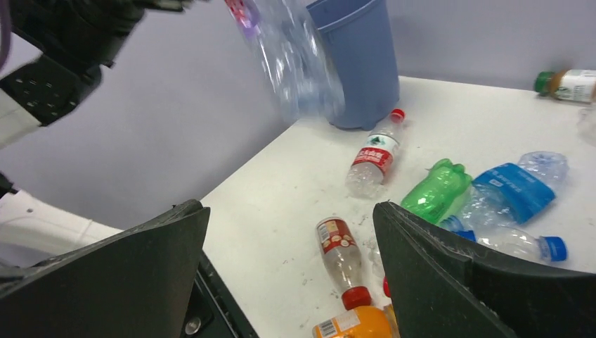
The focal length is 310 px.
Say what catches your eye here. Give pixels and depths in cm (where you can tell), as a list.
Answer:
- orange bottle [351, 325]
- bin [359, 63]: 62.3 cm
- held bottle [295, 63]
- red-capped bottle [341, 257]: 46.0 cm

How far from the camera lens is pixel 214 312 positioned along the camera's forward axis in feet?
1.760

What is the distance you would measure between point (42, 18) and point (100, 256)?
12.30 inches

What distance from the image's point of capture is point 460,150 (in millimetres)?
580

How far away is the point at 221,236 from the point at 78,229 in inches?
11.34

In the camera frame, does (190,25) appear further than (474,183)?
Yes

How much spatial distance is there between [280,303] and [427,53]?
67.9cm

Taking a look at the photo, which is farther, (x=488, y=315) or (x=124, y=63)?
(x=124, y=63)

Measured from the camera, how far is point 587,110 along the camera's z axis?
1.568 feet

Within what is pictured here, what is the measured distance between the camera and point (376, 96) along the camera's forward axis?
26.99 inches

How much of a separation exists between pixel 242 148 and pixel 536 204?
693mm

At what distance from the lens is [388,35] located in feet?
2.085

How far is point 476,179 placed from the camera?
0.472 meters

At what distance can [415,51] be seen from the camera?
0.789 meters

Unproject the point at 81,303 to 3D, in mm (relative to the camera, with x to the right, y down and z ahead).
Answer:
(-44, 28, 62)

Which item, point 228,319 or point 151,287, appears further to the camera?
point 228,319

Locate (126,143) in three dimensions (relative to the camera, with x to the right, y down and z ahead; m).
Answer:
(-0.397, -0.059, 0.713)

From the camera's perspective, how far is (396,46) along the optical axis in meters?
0.829
